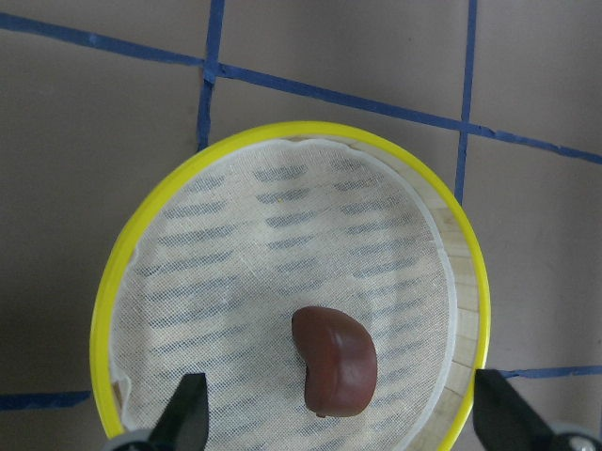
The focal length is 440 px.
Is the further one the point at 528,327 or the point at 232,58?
the point at 528,327

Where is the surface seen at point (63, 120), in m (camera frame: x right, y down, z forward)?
(-0.157, -0.070, 0.285)

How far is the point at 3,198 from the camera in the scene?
0.273 meters

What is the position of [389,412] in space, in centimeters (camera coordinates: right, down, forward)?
(5.5, 11.9, 27.9)

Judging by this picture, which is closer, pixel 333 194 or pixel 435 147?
pixel 333 194

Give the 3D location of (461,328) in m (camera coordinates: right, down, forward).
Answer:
(0.101, 0.065, 0.278)

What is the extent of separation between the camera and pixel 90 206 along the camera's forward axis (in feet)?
0.958

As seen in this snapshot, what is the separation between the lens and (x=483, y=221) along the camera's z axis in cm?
42.4

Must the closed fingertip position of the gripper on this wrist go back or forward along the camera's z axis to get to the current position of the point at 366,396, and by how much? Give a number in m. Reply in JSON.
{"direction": "forward", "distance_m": 0.071}

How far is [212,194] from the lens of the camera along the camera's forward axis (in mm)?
232

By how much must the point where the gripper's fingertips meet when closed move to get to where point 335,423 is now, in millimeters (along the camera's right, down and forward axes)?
(7, 62, 104)

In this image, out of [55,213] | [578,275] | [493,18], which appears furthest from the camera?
[578,275]

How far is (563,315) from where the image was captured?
468mm

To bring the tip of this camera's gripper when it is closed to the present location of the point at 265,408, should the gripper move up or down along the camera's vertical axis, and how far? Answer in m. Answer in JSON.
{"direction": "down", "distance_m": 0.046}

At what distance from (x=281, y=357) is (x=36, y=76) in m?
0.236

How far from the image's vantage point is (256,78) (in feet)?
1.099

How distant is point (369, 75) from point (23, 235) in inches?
11.34

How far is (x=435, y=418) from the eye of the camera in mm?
273

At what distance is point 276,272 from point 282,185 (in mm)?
50

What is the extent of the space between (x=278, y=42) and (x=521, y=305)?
0.345 metres

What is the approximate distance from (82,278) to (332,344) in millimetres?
176

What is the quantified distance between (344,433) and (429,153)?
0.825 ft

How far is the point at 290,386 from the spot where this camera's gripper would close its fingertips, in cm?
10.2

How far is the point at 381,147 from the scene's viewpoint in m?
0.242

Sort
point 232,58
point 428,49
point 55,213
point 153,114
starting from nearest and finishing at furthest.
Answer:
1. point 55,213
2. point 153,114
3. point 232,58
4. point 428,49

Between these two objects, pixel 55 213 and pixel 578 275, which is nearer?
pixel 55 213

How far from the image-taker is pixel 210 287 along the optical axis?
0.235 m
